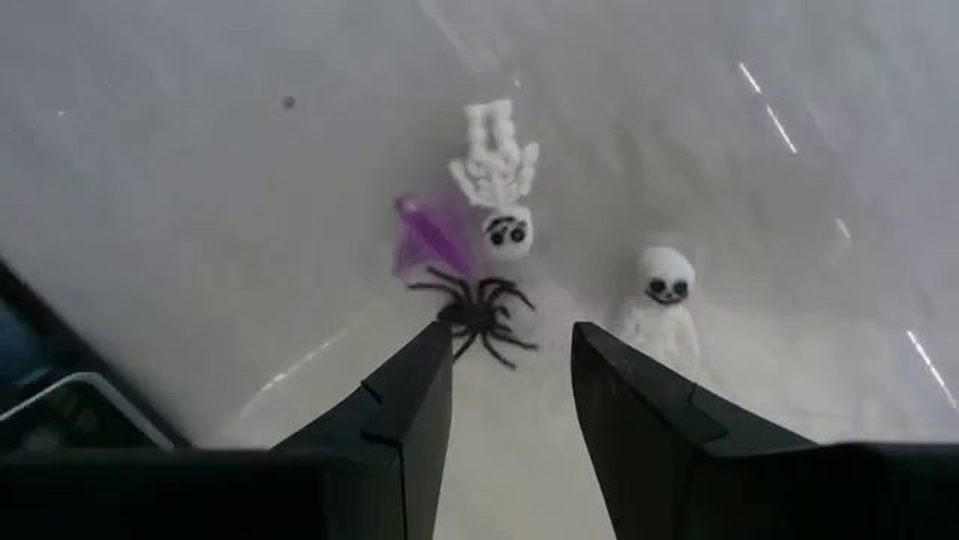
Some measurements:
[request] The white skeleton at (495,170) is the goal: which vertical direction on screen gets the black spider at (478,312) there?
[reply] up
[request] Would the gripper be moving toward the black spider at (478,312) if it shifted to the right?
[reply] No.
